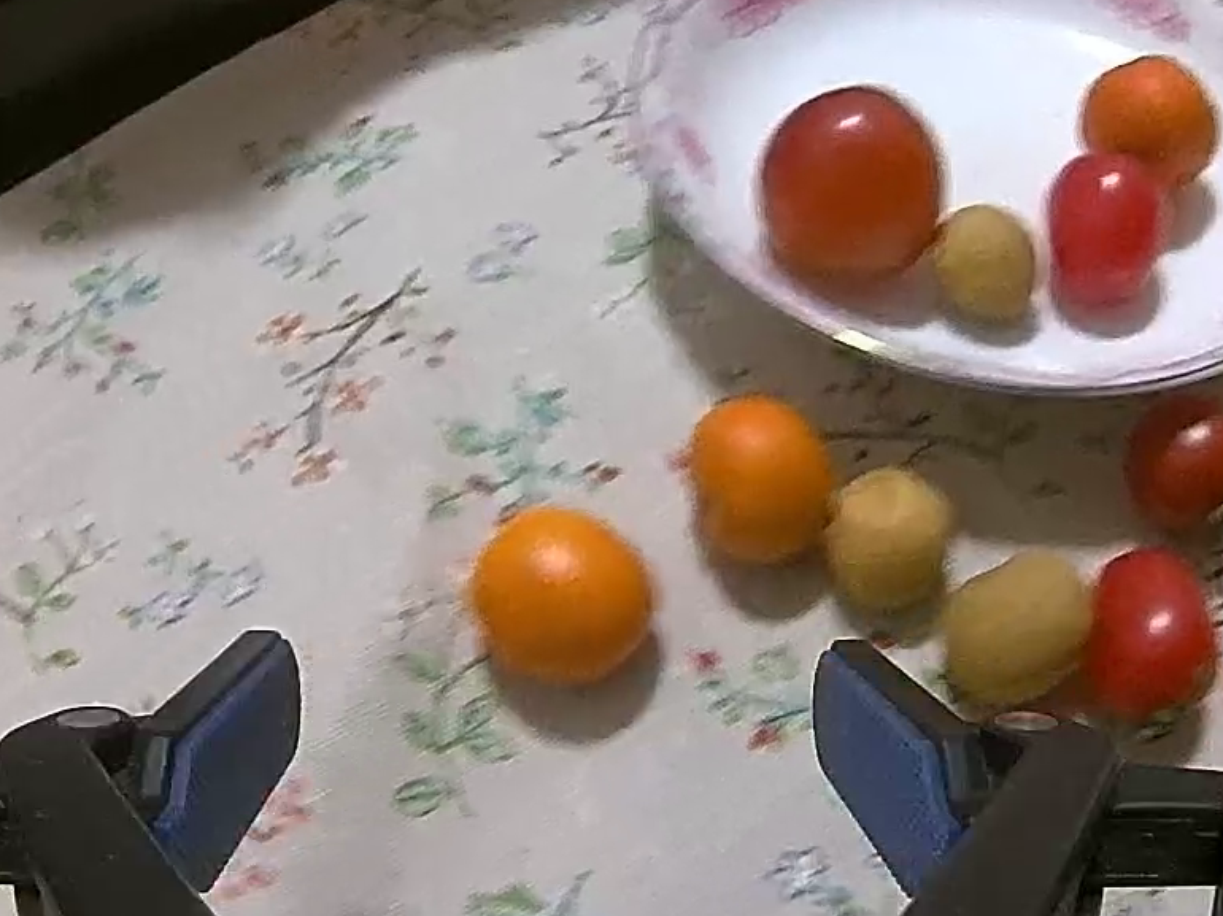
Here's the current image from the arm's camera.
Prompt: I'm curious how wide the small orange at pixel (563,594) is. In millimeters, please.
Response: 33 mm

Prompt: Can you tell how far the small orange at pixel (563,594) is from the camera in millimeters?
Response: 209 mm

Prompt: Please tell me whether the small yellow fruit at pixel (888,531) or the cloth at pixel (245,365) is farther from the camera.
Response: the cloth

